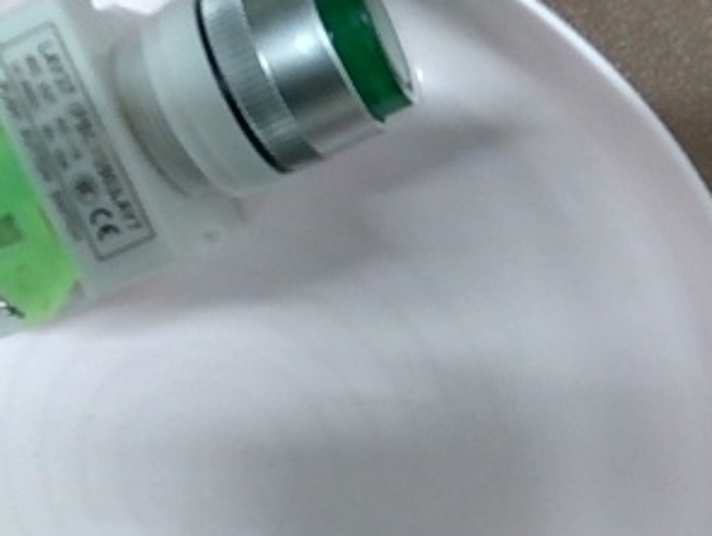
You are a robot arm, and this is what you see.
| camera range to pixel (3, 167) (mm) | 127 |
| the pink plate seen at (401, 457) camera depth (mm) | 155 |
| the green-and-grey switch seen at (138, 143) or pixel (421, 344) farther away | pixel (421, 344) |
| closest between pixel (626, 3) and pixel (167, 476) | pixel (626, 3) |
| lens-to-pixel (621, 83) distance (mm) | 124 |
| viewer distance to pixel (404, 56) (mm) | 133 |
